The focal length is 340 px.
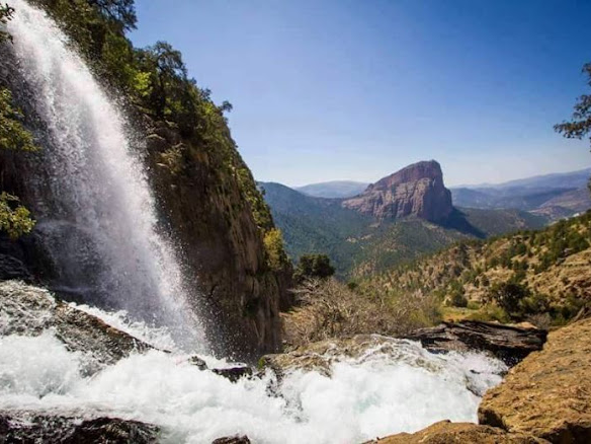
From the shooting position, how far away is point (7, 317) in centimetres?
940

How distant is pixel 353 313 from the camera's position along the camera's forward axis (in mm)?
36333

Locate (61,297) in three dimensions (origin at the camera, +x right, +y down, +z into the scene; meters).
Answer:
(-11.20, 3.61, 15.98)

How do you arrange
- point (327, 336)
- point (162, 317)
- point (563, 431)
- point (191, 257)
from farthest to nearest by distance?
1. point (327, 336)
2. point (191, 257)
3. point (162, 317)
4. point (563, 431)

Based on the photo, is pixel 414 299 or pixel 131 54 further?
pixel 414 299

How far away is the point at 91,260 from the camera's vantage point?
1799 cm

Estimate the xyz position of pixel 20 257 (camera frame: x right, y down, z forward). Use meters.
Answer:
(-12.01, 1.57, 14.61)

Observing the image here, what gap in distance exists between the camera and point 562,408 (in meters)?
6.92

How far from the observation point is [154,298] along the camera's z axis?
20.0m

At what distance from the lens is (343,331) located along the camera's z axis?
32952 mm

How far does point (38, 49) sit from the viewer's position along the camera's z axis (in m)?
20.2

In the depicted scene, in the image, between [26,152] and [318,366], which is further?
[26,152]

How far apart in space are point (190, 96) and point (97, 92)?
911 cm

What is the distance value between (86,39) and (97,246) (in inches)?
659

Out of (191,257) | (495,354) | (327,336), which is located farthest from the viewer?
(327,336)

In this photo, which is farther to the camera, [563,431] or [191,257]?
[191,257]

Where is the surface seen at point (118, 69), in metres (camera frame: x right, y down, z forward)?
(-13.91, -11.98, 26.33)

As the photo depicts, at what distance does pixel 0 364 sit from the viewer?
24.8ft

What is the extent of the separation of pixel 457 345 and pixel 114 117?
85.4ft

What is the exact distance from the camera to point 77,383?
796cm

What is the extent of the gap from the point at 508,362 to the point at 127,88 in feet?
101

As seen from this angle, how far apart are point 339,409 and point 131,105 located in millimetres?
25161

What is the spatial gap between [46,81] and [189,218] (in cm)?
1227
